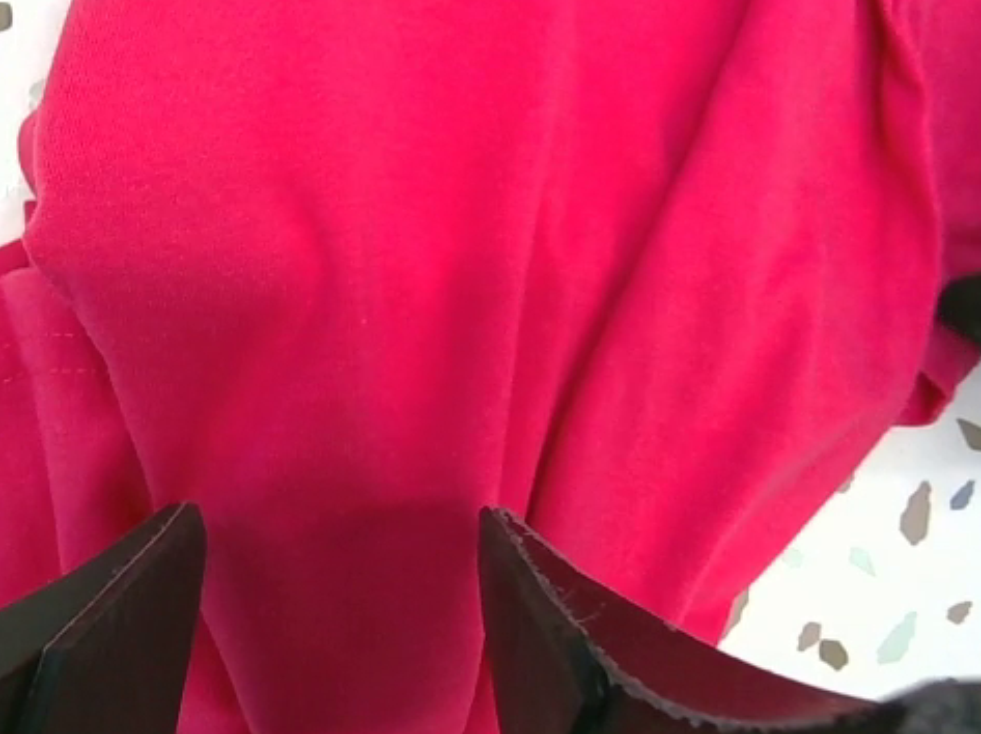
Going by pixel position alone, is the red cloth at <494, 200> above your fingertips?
Yes.

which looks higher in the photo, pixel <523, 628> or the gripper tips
The gripper tips.

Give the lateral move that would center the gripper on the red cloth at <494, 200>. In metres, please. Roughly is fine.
Right 0.03m.

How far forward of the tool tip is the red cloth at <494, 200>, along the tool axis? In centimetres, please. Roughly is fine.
About 7cm.

